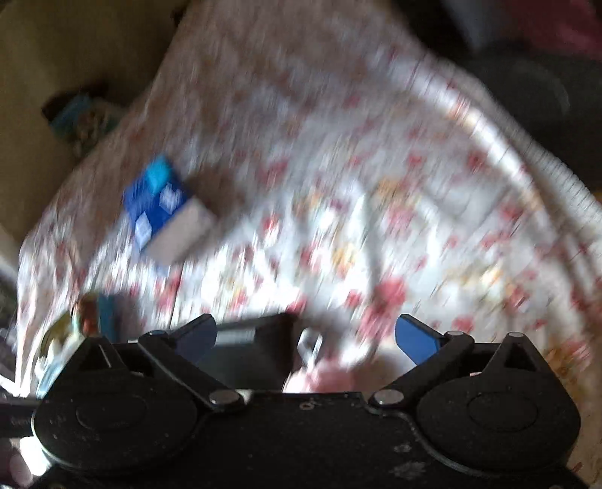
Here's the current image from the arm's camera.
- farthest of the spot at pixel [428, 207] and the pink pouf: spot at pixel [428, 207]
